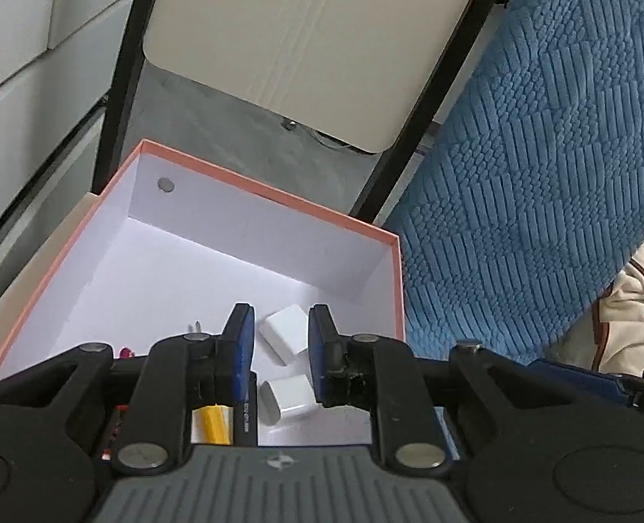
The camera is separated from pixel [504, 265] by 60.4 cm.
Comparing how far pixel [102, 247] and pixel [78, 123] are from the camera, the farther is pixel [78, 123].
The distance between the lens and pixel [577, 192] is 52.6 cm.
